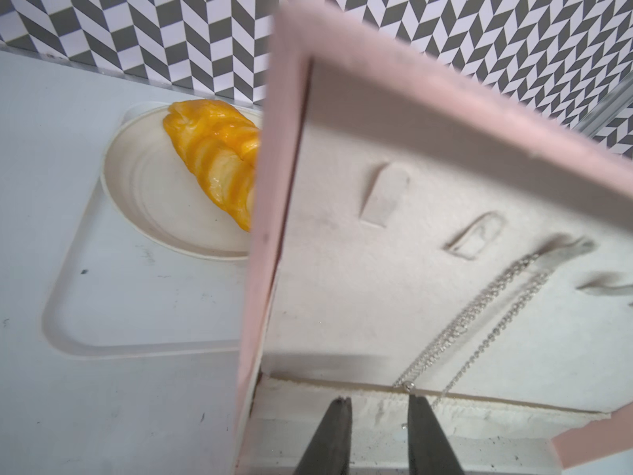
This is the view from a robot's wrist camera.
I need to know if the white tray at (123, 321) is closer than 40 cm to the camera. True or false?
true
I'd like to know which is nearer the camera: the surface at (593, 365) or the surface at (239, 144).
The surface at (593, 365) is closest.
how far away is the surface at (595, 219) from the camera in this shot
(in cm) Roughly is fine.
It's about 6 cm away.
